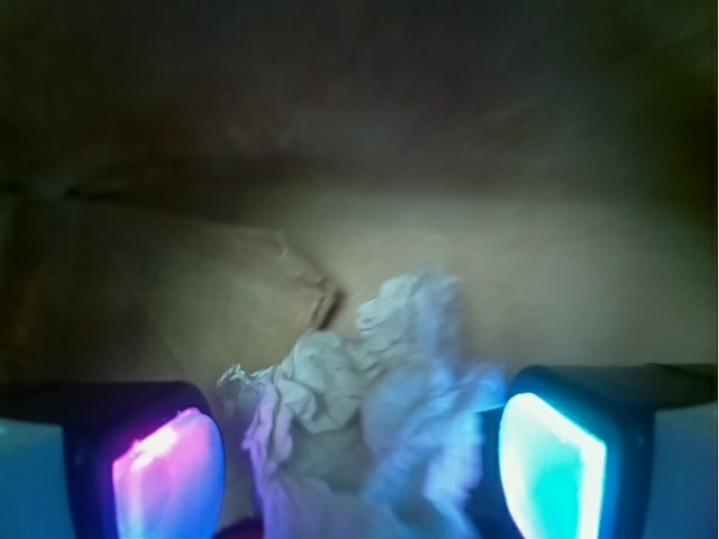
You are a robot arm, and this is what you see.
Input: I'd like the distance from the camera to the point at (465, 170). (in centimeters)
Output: I'd say 9.9 cm.
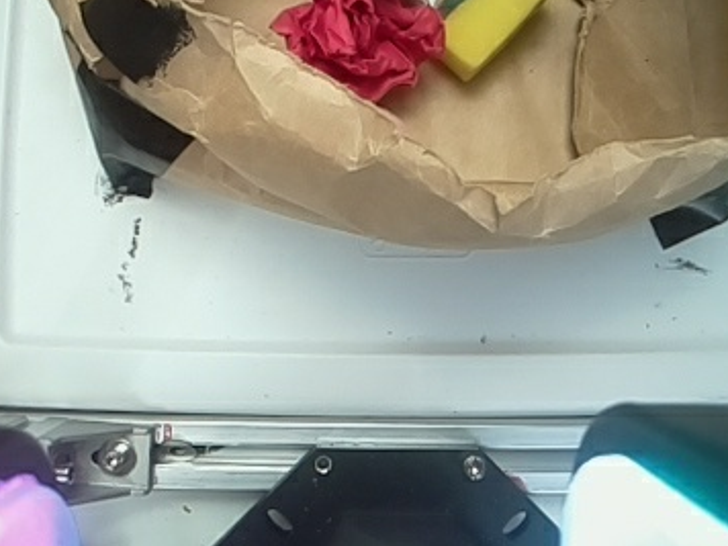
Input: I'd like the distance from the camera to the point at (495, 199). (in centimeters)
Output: I'd say 15.7 cm.
